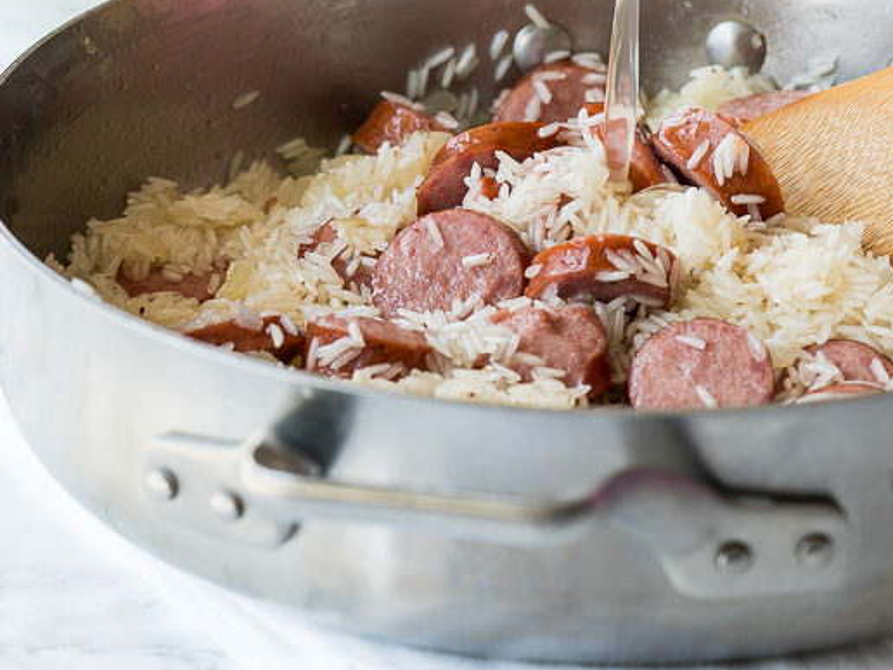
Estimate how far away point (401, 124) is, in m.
0.749
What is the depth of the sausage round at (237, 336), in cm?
64.8
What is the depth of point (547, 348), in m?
0.640
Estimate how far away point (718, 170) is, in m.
0.693
